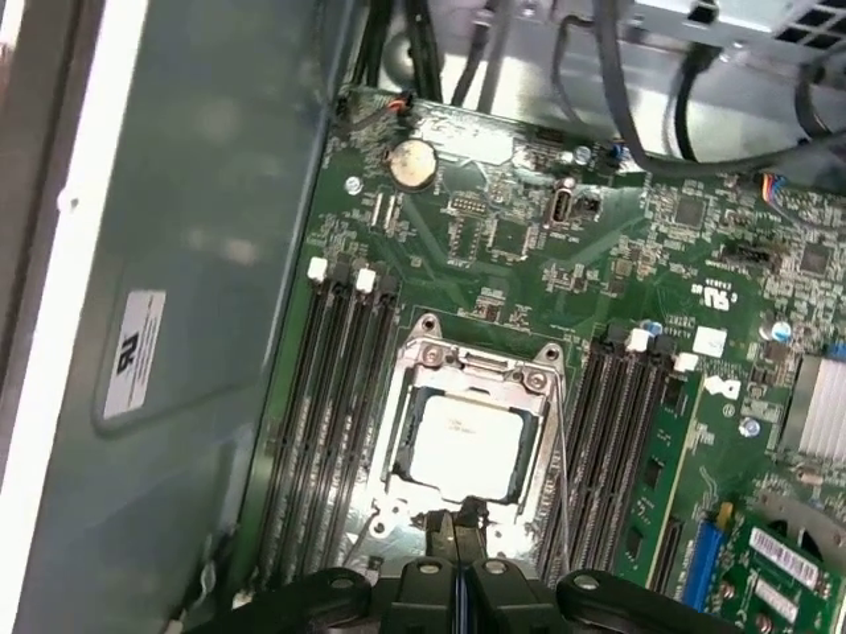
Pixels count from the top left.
**Can you tell how far the socket is from the camera?
[A] 395 mm
[B] 227 mm
[C] 687 mm**
[B]

**Tell me the width of the cpu in the real world.
[A] 188 mm
[B] 44 mm
[C] 21 mm
[D] 91 mm**
[B]

**Distance of the cpu from the lens?
[A] 119 mm
[B] 226 mm**
[B]

